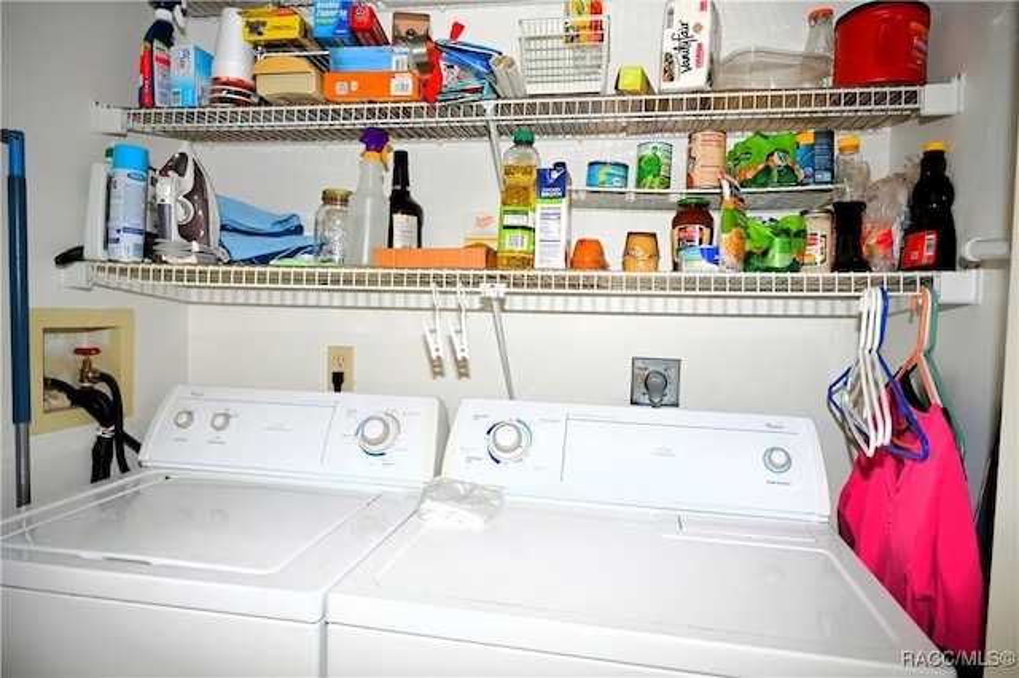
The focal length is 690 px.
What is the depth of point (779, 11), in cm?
140.2
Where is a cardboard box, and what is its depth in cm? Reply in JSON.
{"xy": [437, 258], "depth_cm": 129.3}
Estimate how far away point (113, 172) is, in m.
1.327
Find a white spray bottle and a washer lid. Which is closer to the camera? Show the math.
White spray bottle: at (370, 201), depth ≈ 140.0 cm
Washer lid: at (199, 526), depth ≈ 109.4 cm
Compare the depths: 109.4 < 140.0
Closer to the camera: washer lid
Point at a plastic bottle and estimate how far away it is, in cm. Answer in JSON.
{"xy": [518, 204], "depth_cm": 129.8}
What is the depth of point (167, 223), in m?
1.342
